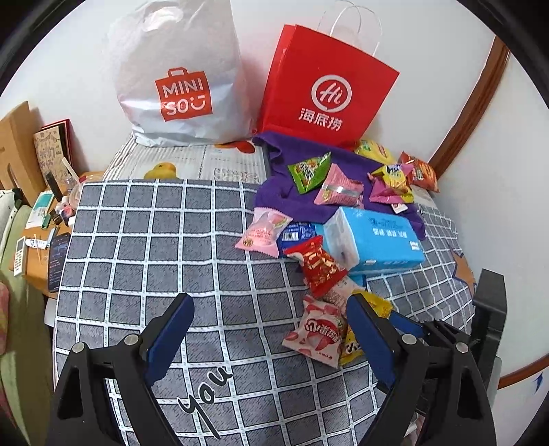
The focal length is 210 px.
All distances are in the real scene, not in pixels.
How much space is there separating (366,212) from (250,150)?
25.2cm

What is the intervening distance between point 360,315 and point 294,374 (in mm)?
140

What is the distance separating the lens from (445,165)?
0.57m

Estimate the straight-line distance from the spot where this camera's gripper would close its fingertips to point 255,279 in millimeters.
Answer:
115

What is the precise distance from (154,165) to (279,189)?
0.711 feet

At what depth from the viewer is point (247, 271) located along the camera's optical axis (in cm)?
24.6

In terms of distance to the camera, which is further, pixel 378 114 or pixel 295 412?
pixel 378 114

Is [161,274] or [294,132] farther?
[294,132]

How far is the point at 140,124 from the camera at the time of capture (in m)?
0.28

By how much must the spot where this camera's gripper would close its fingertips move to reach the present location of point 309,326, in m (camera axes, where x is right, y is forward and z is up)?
(0.041, 0.076, -0.058)

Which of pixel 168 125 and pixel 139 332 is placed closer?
pixel 139 332

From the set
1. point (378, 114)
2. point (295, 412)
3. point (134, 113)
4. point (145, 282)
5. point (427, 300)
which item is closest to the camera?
point (295, 412)

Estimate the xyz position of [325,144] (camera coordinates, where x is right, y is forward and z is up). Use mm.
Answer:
(119, 420, 205)

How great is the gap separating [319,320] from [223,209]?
0.19 meters

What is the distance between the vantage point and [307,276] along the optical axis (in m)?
0.24

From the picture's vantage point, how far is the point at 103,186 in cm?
22.6

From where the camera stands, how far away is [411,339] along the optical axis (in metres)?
0.07

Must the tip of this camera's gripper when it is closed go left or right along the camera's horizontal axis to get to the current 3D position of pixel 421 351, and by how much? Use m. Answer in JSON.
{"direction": "right", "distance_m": 0.059}

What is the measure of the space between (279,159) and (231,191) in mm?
141

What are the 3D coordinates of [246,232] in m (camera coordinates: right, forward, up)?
(-0.029, 0.260, 0.007)

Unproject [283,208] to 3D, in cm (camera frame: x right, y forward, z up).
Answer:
(1.7, 27.9, 3.9)

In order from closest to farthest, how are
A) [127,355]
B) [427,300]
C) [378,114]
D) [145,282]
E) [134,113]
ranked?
1. [127,355]
2. [145,282]
3. [134,113]
4. [427,300]
5. [378,114]

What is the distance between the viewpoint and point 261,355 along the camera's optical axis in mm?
189

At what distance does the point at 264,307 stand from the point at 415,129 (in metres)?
0.71

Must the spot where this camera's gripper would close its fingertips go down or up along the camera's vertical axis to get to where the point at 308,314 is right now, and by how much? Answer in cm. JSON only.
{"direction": "down", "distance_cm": 4.8}

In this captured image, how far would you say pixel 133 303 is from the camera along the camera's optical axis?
18.3 cm

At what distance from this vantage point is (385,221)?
0.918ft
